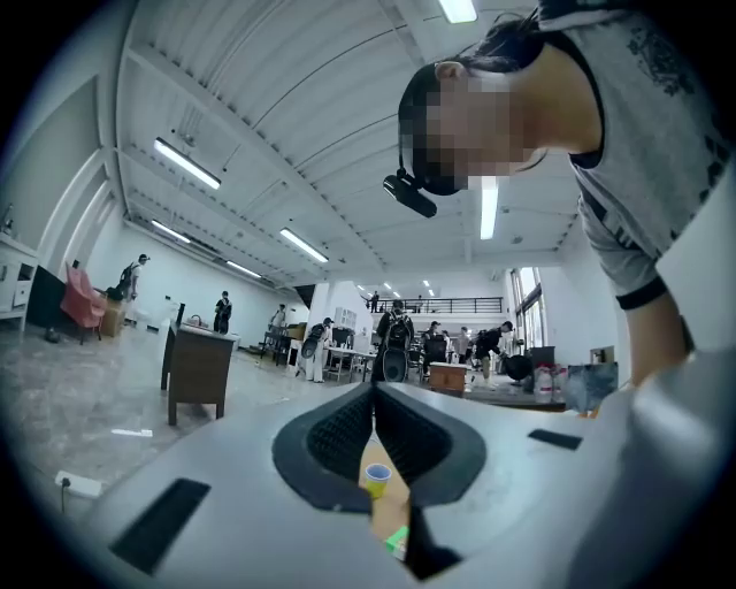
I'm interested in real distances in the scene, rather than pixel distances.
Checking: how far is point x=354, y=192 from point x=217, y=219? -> 3.18 meters
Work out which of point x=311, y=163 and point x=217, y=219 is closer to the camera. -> point x=311, y=163
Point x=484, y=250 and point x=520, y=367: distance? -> 2.33 meters
